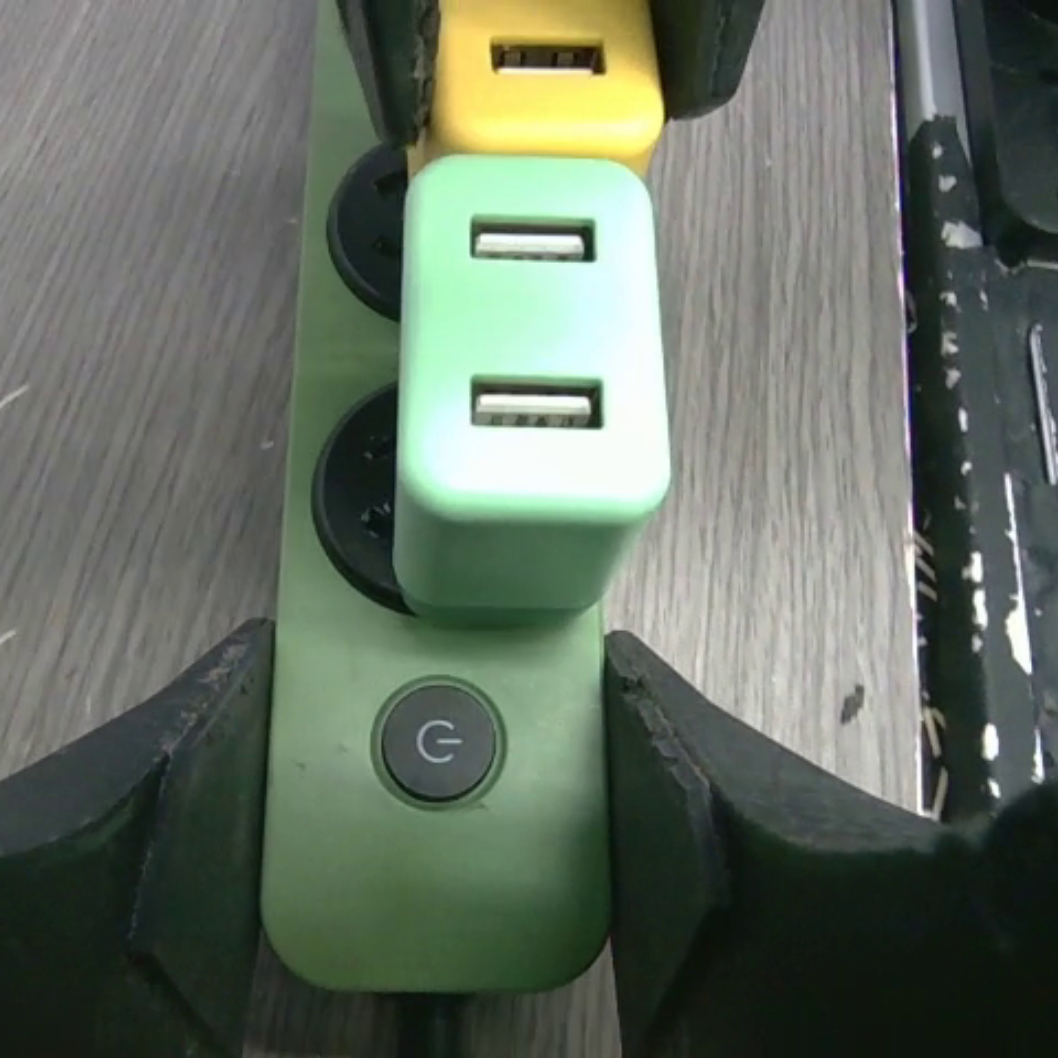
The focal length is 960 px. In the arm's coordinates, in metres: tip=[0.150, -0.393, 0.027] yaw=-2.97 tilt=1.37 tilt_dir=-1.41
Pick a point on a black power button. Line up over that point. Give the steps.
Black power button: pixel (439, 726)
Going straight down, the gripper lands at: (433, 649)
Gap right in the image ≈ 0.001 m
Gap up in the image ≈ -0.018 m
Image right, in the arm's axes = (cos(yaw), sin(yaw)) = (cos(-2.97), sin(-2.97)) = (-0.985, -0.171)
Image up, in the arm's axes = (-sin(yaw), cos(yaw)) = (0.171, -0.985)
Move = gap right · image right + gap up · image up = 0.001 · (-0.985, -0.171) + (-0.018) · (0.171, -0.985) = (-0.004, 0.018) m
New position = tip + move = (0.150, -0.393) + (-0.004, 0.018) = (0.146, -0.375) m
Length of the move = √((-0.004)² + 0.018²) = 0.018 m
Lined up before moving (within 0.02 m)? 0.018 < 0.02, so yes
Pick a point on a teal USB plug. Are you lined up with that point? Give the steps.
Teal USB plug: pixel (530, 358)
Going straight down, the gripper lands at: (433, 649)
Gap right in the image ≈ 0.009 m
Gap up in the image ≈ 0.005 m
Image right, in the arm's axes = (cos(yaw), sin(yaw)) = (cos(-2.97), sin(-2.97)) = (-0.985, -0.171)
Image up, in the arm's axes = (-sin(yaw), cos(yaw)) = (0.171, -0.985)
Move = gap right · image right + gap up · image up = 0.009 · (-0.985, -0.171) + 0.005 · (0.171, -0.985) = (-0.008, -0.006) m
New position = tip + move = (0.150, -0.393) + (-0.008, -0.006) = (0.142, -0.399) m
Length of the move = √((-0.008)² + (-0.006)²) = 0.010 m
Lined up (within 0.02 m)? 0.010 < 0.02, so yes
